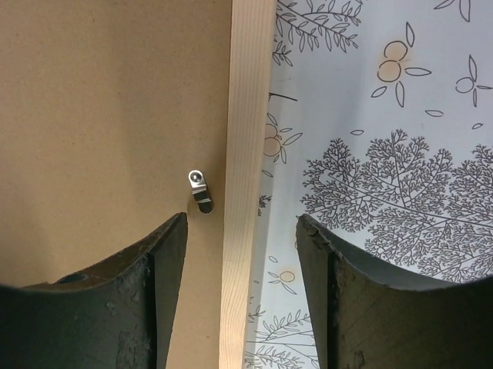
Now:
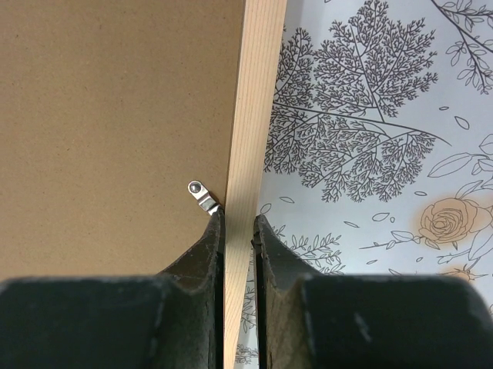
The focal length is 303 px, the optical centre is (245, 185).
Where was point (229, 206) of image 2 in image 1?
moved
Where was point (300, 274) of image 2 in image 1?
on the gripper
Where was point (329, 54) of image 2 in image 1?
[467, 172]
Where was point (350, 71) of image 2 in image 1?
[485, 187]
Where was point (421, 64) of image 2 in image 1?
out of view
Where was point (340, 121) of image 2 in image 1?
[467, 226]
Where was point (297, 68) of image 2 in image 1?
[434, 181]
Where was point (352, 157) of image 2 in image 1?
[473, 256]
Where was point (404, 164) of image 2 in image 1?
out of view
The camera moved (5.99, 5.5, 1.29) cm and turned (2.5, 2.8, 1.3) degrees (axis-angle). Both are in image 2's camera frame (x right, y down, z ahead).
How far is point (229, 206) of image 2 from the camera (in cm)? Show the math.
In image 1: it moved, so can't triangulate
Depth by eye ~ 14.2 cm
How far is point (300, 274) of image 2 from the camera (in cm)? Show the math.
In image 1: it moves with the camera, so can't triangulate
Depth by eye ~ 7.7 cm
